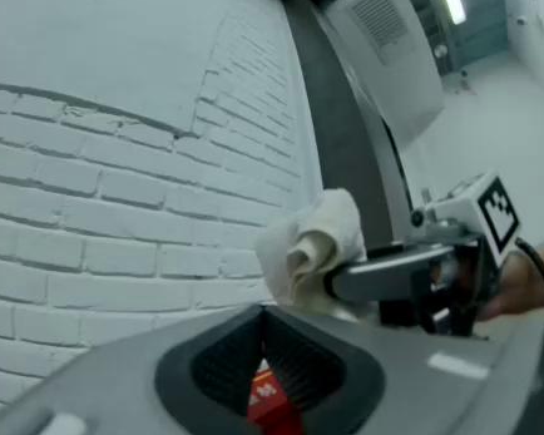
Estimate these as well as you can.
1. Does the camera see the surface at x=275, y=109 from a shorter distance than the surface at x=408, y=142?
yes
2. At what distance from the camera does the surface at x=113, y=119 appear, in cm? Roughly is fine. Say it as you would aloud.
twenty-seven centimetres
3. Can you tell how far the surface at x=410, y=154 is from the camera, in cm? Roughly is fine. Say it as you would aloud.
two hundred thirty centimetres
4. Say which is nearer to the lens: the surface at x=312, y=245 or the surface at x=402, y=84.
the surface at x=312, y=245
